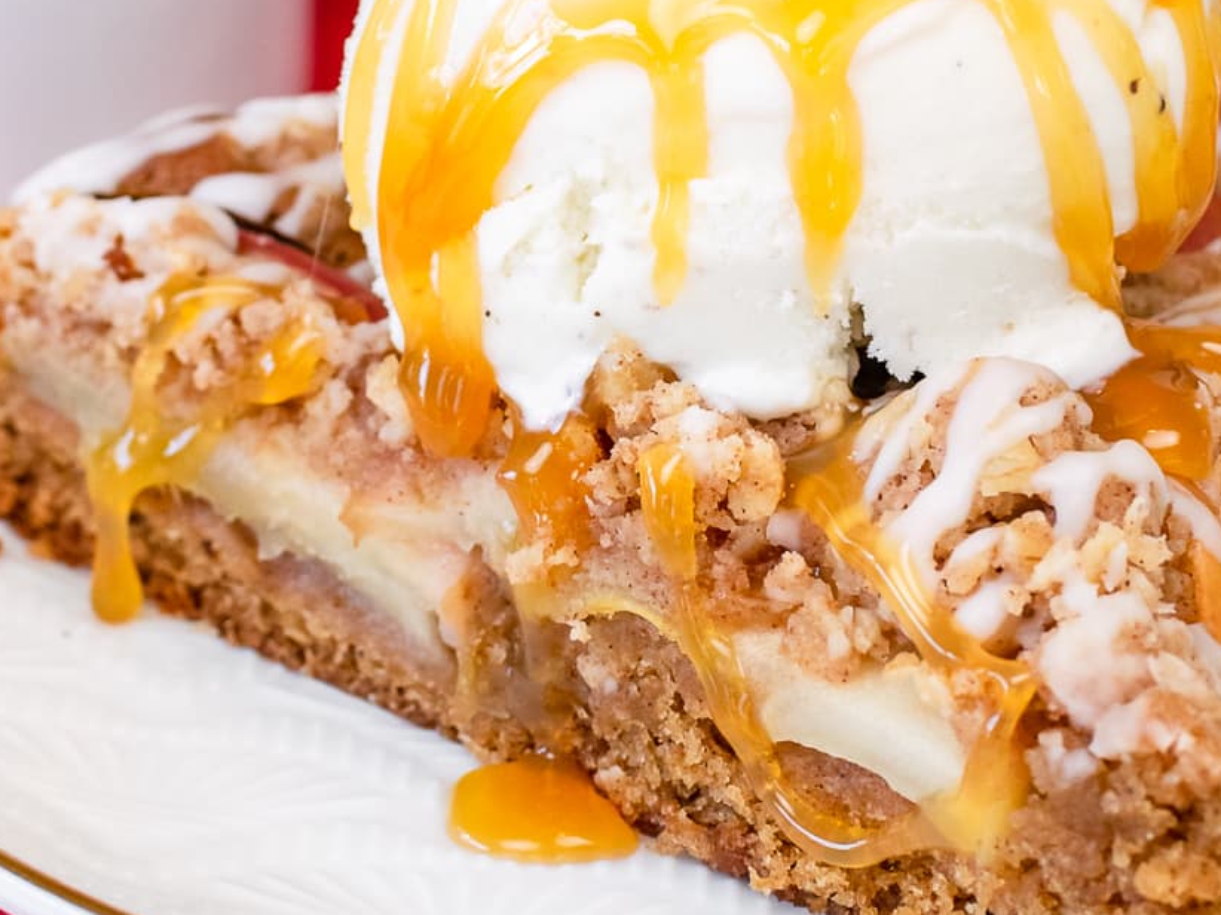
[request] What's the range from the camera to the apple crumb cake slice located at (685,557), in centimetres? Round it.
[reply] ~30 cm
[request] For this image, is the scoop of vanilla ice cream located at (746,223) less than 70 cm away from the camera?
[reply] Yes
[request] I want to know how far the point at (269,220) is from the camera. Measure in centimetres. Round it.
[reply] ~34 cm
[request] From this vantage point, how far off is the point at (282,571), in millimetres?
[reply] ~326 mm
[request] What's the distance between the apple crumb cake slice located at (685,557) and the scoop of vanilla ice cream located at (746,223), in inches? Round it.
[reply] ~1 in
